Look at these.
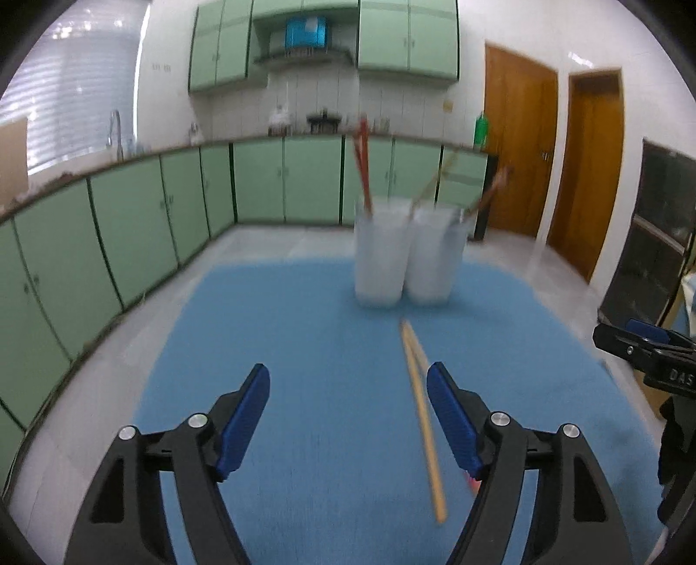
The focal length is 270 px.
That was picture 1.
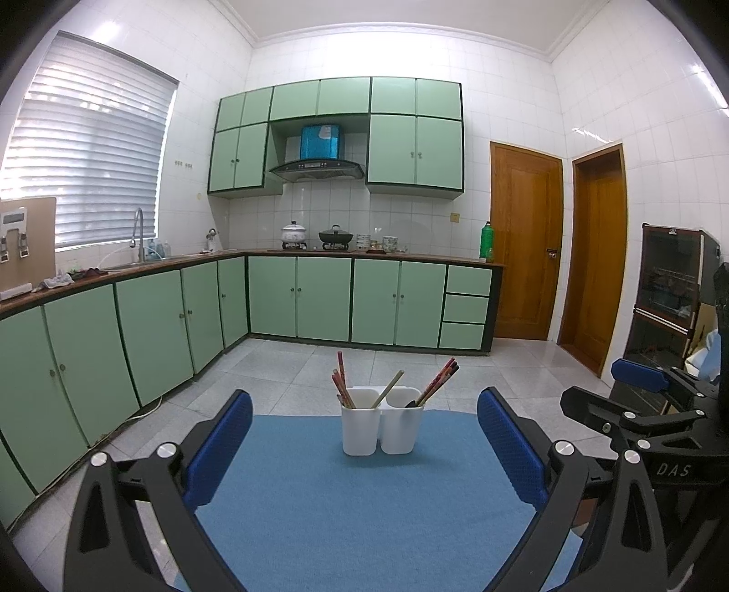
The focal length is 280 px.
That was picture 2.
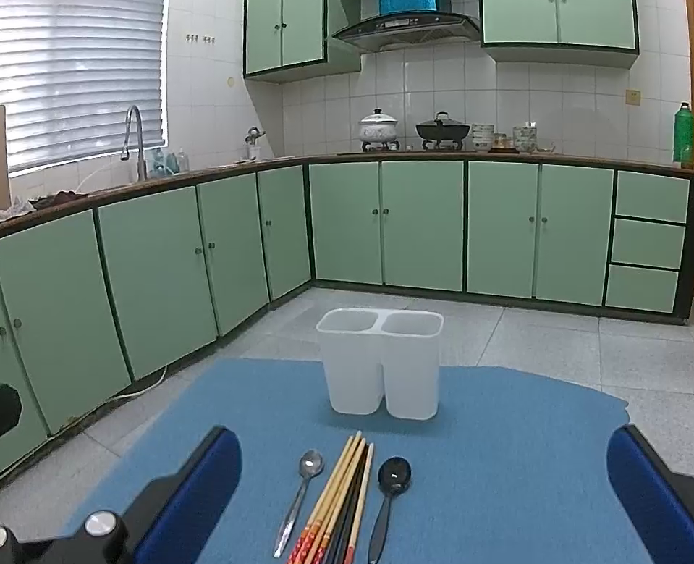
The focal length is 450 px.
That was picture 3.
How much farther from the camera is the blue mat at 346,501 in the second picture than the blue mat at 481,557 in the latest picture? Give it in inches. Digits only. 2
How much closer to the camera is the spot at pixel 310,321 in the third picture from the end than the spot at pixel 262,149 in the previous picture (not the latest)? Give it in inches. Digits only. 66
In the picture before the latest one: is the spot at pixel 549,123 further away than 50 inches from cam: Yes.
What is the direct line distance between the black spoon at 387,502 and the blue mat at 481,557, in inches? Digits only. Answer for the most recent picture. 4
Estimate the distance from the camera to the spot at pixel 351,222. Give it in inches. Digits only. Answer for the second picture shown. 99
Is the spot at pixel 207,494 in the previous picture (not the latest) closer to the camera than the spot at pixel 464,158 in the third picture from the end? Yes.
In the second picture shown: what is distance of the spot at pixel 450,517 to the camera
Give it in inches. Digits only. 13
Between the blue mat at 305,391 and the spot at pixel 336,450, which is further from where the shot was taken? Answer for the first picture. blue mat at 305,391
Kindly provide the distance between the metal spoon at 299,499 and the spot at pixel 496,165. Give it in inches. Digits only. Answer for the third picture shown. 74
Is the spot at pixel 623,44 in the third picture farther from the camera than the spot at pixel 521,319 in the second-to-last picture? No.
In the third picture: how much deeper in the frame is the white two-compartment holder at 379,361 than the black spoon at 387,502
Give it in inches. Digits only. 5
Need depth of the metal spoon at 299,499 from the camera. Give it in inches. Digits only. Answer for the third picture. 16
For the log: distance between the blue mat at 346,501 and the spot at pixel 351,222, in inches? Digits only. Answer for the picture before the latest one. 95
